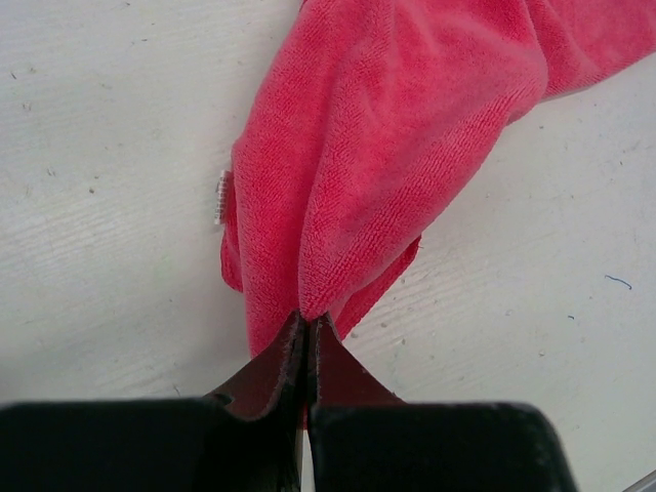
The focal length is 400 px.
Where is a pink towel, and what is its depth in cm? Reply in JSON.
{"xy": [385, 99], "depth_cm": 19.1}
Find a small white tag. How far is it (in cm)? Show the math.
Position in the image: (223, 183)
Opposite edges: (217, 223), (227, 170)
Apparent span = sqrt((227 - 217)^2 + (223 - 170)^2) = 54 px
True span: about 2.7 cm
Depth = focal length * true span / apparent span = 400 * 2.7 / 54 = 20.0 cm
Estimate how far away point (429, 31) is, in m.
0.21
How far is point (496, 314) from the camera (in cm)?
23.8
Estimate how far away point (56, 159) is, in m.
0.18
